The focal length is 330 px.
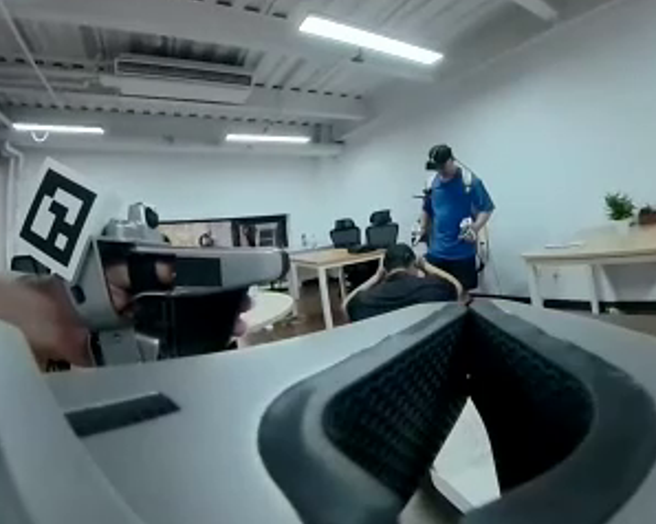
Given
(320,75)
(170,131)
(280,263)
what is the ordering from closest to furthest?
1. (280,263)
2. (320,75)
3. (170,131)

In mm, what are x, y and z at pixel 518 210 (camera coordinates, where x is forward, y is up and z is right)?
(2788, 404, 1754)

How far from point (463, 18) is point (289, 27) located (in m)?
1.72

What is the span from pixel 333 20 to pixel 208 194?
4249 mm

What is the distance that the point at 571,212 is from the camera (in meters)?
2.29

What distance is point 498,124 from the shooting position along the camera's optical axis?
2.75 metres

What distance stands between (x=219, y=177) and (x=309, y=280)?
7.260 ft

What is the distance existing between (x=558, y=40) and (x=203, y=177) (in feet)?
17.60

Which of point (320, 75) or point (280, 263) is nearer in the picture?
point (280, 263)

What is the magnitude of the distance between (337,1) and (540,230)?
280.1 cm

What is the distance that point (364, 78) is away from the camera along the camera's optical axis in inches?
157.63

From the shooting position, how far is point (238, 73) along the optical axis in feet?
10.96

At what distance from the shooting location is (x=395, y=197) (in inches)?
180.25

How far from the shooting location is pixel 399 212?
455.0cm

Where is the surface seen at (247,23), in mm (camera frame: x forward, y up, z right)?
(2511, 1914, -855)

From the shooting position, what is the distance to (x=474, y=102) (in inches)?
116.17

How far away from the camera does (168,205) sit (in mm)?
5454

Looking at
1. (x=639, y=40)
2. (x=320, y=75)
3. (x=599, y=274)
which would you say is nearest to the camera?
(x=639, y=40)

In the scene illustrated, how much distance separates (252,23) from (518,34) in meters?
2.47

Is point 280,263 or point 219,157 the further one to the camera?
point 219,157

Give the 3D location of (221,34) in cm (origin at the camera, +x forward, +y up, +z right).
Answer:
(246.9, 174.2, -103.5)

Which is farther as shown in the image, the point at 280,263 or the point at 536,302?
the point at 536,302

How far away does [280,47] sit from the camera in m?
2.66
